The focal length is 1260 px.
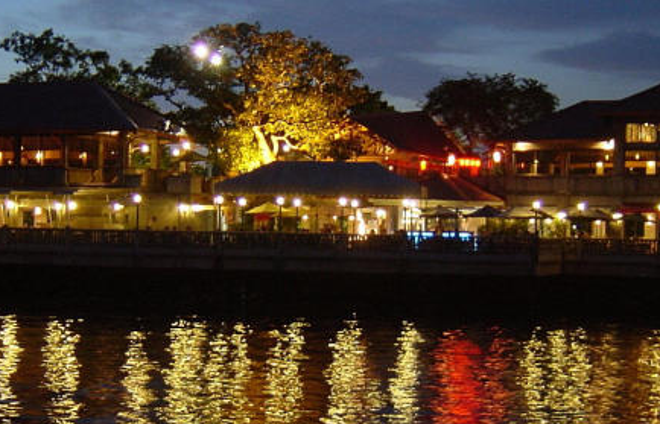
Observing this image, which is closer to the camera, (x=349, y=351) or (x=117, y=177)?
(x=349, y=351)

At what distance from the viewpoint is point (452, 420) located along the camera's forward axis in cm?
2568

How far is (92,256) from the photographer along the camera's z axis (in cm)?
5424

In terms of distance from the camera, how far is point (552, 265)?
50105 millimetres

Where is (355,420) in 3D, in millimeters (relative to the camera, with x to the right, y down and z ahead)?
(497, 4167, 25446)

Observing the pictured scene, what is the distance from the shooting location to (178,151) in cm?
6932

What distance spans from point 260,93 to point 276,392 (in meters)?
38.3

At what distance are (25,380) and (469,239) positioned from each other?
24662mm

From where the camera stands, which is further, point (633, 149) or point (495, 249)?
point (633, 149)

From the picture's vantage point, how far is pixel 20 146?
67865 millimetres

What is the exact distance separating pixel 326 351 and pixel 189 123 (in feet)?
126

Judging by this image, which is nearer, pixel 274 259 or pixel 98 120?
pixel 274 259

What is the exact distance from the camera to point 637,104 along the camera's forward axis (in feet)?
216

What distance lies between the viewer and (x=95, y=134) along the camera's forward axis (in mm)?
67416

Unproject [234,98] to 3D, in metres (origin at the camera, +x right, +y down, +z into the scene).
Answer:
(-5.42, -6.50, 71.76)

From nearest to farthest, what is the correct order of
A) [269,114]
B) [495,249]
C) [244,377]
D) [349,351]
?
[244,377] < [349,351] < [495,249] < [269,114]

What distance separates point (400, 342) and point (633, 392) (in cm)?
1138

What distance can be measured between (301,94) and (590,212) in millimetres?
16413

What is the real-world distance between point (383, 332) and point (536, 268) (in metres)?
9.27

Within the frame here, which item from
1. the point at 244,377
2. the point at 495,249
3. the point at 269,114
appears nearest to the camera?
the point at 244,377

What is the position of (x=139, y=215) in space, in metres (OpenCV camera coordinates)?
(-10.05, 0.16, 66.19)

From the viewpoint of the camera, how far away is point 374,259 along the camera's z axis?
51.2 meters

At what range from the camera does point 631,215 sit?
207ft
